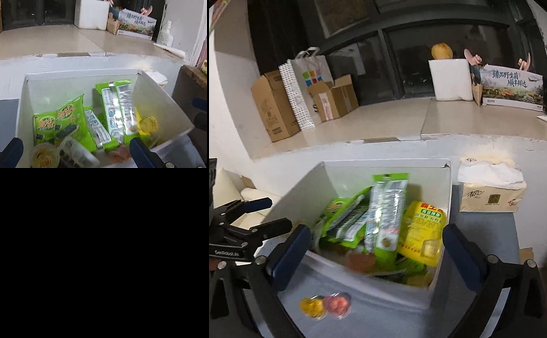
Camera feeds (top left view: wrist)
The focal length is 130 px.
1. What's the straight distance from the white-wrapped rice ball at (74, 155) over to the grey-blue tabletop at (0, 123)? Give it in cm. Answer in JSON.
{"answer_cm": 21.7}
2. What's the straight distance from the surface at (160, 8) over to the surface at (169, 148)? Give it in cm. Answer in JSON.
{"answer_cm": 88.4}
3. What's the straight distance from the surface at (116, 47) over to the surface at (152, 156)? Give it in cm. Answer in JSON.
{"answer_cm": 40.8}
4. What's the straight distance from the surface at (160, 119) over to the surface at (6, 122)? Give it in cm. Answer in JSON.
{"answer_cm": 37.2}
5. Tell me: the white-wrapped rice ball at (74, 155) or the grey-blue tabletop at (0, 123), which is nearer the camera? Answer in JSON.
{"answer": "white-wrapped rice ball"}
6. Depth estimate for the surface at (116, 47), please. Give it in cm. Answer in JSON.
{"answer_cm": 44.3}
